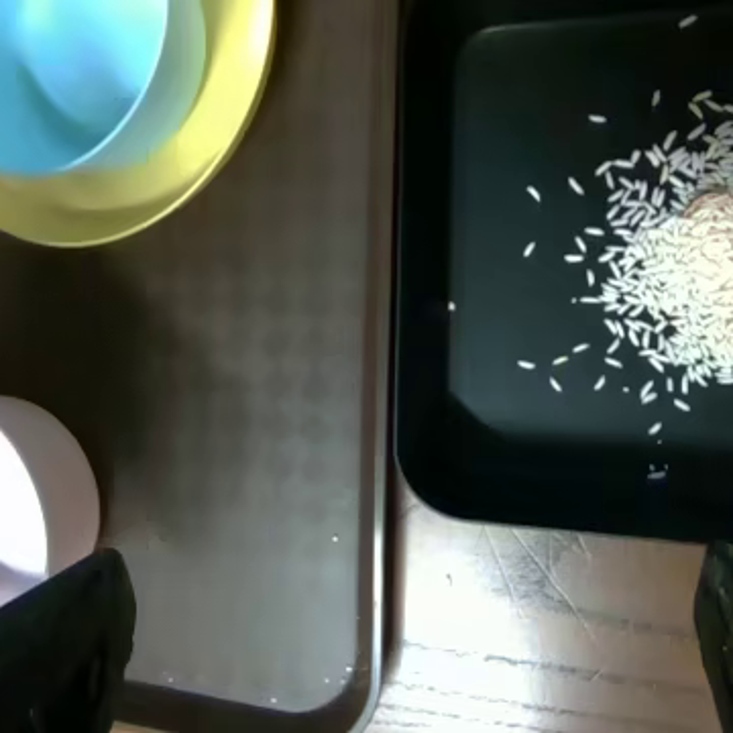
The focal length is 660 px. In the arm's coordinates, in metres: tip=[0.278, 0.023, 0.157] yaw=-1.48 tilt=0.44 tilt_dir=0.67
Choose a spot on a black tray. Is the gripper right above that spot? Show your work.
Black tray: at (522, 455)
Going straight down, the gripper lands at: (511, 428)
Offset right in the image ≈ 0.004 m
Offset up in the image ≈ -0.010 m
Image right, in the arm's axes = (cos(yaw), sin(yaw)) = (cos(-1.48), sin(-1.48)) = (0.091, -0.996)
Image up, in the arm's axes = (-sin(yaw), cos(yaw)) = (0.996, 0.091)
Move = offset right * image right + offset up * image up = 0.004 * (0.091, -0.996) + (-0.010) * (0.996, 0.091) = (-0.010, -0.005) m
New position = tip + move = (0.278, 0.023) + (-0.010, -0.005) = (0.268, 0.018) m
Length of the move = sqrt((-0.010)^2 + (-0.005)^2) = 0.011 m
Lined up (within 0.02 m)? 0.011 < 0.02, so yes
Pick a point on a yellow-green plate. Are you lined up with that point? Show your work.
Yellow-green plate: at (84, 206)
Going straight down, the gripper lands at: (511, 428)
Offset right in the image ≈ -0.189 m
Offset up in the image ≈ 0.090 m
Image right, in the arm's axes = (cos(yaw), sin(yaw)) = (cos(-1.48), sin(-1.48)) = (0.091, -0.996)
Image up, in the arm's axes = (-sin(yaw), cos(yaw)) = (0.996, 0.091)
Move = offset right * image right + offset up * image up = -0.189 * (0.091, -0.996) + 0.090 * (0.996, 0.091) = (0.072, 0.196) m
New position = tip + move = (0.278, 0.023) + (0.072, 0.196) = (0.350, 0.219) m
Length of the move = sqrt(0.072^2 + 0.196^2) = 0.209 m
Lined up (within 0.02 m)? 0.209 >= 0.02, so no
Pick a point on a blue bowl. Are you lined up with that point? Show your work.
Blue bowl: at (33, 70)
Going straight down, the gripper lands at: (511, 428)
Offset right in the image ≈ -0.213 m
Offset up in the image ≈ 0.151 m
Image right, in the arm's axes = (cos(yaw), sin(yaw)) = (cos(-1.48), sin(-1.48)) = (0.091, -0.996)
Image up, in the arm's axes = (-sin(yaw), cos(yaw)) = (0.996, 0.091)
Move = offset right * image right + offset up * image up = -0.213 * (0.091, -0.996) + 0.151 * (0.996, 0.091) = (0.131, 0.226) m
New position = tip + move = (0.278, 0.023) + (0.131, 0.226) = (0.409, 0.249) m
Length of the move = sqrt(0.131^2 + 0.226^2) = 0.261 m
Lined up (within 0.02 m)? 0.261 >= 0.02, so no
